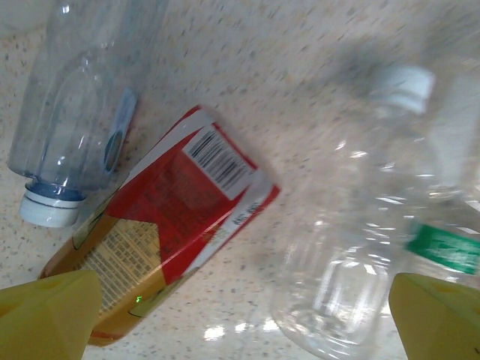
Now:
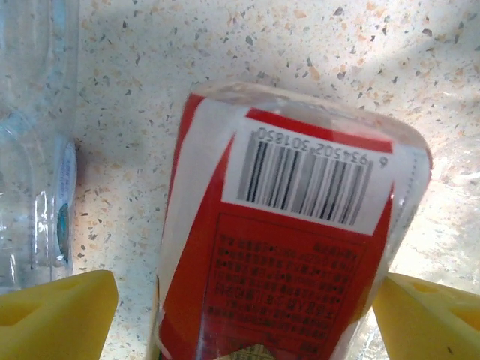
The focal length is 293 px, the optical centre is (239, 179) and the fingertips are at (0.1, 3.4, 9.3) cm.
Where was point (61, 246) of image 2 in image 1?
[104, 160]
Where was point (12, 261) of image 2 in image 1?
[67, 166]
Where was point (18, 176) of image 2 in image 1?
[92, 109]
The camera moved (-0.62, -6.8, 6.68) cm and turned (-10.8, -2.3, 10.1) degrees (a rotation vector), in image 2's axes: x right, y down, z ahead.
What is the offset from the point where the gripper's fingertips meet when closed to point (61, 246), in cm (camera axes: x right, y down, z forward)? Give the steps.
In image 1: (104, 160)
Lens distortion: small
With the camera's turn undone = (104, 160) rotated by (10.8, 2.3, -10.1) degrees = (109, 128)
Disparity in y = 128 - 246 = -118 px
Pixels from centre = 128 - 179 = -51 px
Depth = (focal length * move down - pixels from centre * move ahead) / disparity = (293 * (-6.8) - (-51) * 6.68) / (-118) = (-1992.4 - (-340.68)) / (-118) = -1651.72 / (-118) = 14.0 cm
Right of the camera: about -8.7 cm
Down from the camera: about 3.2 cm
Offset = (right, down, depth) - fingertips = (-8.7, 3.2, 14.0) - (0.1, 3.4, 9.3) = (-8.8, -0.2, 4.7) cm
Between the fingers? no
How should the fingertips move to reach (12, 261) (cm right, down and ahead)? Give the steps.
In image 1: (67, 166)
Lens distortion: small
With the camera's turn undone = (67, 166) rotated by (10.8, 2.3, -10.1) degrees = (75, 140)
Disparity in y = 140 - 261 = -121 px
Pixels from centre = 140 - 179 = -39 px
Depth = (focal length * move down - pixels from centre * move ahead) / disparity = (293 * (-6.8) - (-39) * 6.68) / (-121) = (-1992.4 - (-260.52)) / (-121) = -1731.88 / (-121) = 14.3 cm
Right of the camera: about -11.3 cm
Down from the camera: about 4.0 cm
Offset = (right, down, depth) - fingertips = (-11.3, 4.0, 14.3) - (0.1, 3.4, 9.3) = (-11.4, 0.6, 5.0) cm
Between the fingers? no
